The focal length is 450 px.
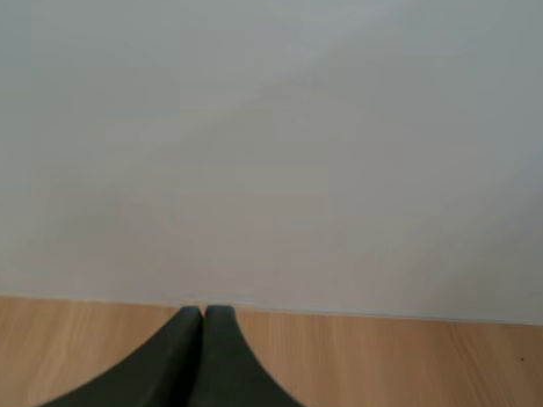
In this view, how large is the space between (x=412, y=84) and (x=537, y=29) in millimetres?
103

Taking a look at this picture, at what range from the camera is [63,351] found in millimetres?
534

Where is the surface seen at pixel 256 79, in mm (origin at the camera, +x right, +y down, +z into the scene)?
(-13, -108, 391)

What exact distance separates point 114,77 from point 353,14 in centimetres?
20.8

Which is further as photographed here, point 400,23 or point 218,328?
point 400,23

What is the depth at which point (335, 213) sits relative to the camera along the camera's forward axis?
0.49 meters

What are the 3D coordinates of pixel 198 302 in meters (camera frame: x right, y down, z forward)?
(-0.096, 0.130, 0.592)

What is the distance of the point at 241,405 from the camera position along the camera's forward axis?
0.213ft

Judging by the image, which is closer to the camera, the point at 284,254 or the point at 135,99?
the point at 135,99

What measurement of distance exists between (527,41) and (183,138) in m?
0.31

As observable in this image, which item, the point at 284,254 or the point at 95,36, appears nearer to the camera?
the point at 95,36

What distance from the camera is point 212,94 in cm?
39.9

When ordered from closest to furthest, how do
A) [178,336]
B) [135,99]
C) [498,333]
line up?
[178,336] → [135,99] → [498,333]

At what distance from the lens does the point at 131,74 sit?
38.5 cm

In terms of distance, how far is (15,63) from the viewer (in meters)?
0.38

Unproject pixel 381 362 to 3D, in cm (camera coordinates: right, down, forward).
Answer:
(13.4, 19.5, 55.4)

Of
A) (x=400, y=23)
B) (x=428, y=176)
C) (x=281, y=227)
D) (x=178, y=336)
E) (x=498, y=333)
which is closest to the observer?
(x=178, y=336)

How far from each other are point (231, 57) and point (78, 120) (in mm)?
158

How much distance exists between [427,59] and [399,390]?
1.216ft

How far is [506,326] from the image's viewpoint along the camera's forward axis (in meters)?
0.60

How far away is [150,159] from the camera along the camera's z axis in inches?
17.42

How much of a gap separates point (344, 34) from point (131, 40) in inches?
6.87

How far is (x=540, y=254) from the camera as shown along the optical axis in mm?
530
